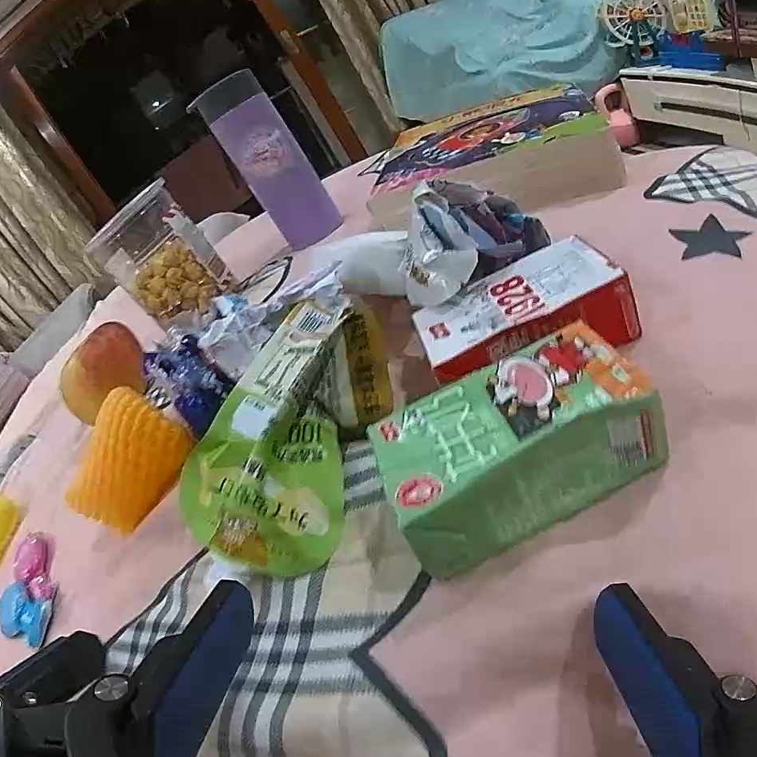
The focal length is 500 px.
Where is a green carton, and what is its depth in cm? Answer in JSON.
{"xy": [522, 448], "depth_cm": 13.3}
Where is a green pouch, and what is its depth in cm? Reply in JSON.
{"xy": [265, 496], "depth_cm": 17.9}
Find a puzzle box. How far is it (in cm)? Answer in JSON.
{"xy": [498, 143], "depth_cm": 29.3}
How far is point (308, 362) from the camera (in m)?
0.20
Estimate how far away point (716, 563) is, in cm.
11.6
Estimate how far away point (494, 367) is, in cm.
16.2
